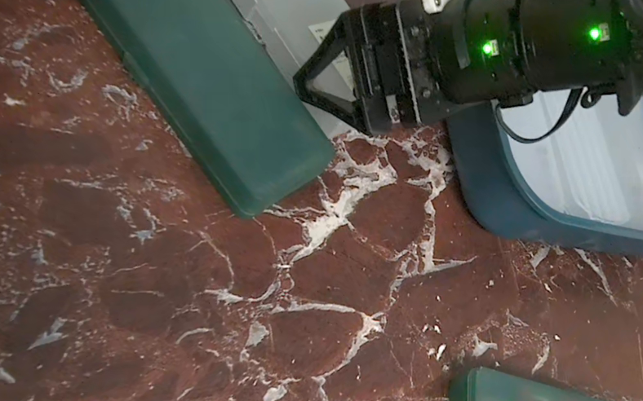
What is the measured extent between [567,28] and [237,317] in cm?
22.3

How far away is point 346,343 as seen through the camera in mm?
334

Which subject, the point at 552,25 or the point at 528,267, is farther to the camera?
the point at 528,267

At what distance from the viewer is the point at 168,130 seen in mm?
341

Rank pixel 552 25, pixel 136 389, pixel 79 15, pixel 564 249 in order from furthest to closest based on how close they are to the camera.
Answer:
pixel 564 249 > pixel 79 15 > pixel 136 389 > pixel 552 25

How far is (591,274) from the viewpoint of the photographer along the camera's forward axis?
0.47 m

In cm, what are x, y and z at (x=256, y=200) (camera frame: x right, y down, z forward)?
(-3.3, 0.1, 32.0)

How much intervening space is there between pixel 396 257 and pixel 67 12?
235mm

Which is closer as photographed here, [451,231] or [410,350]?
[410,350]

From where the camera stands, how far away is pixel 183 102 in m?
0.32

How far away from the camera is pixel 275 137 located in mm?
339

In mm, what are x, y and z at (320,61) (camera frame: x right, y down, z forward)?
(3, -78, 340)

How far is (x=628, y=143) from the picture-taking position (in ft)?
1.79

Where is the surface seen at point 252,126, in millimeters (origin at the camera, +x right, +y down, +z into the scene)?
(-36, -40, 336)

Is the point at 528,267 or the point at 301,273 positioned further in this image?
the point at 528,267

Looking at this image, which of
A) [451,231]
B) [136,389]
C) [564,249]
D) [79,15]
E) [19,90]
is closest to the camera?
[136,389]

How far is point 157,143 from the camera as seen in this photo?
336 mm

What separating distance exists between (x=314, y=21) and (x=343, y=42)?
7.3 centimetres

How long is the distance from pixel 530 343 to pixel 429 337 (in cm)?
10.0

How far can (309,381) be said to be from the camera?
0.32 metres

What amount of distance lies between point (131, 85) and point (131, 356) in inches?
5.71

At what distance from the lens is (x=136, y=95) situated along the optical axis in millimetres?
343

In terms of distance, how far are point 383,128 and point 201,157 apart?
0.340 ft
